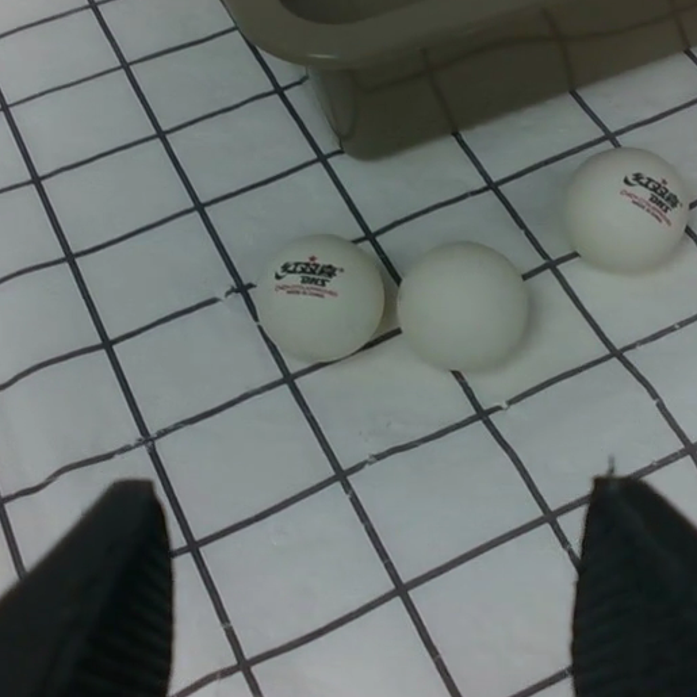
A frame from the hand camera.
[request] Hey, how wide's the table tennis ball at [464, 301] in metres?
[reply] roughly 0.040 m
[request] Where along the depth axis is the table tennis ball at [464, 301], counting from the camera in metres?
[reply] roughly 0.356 m
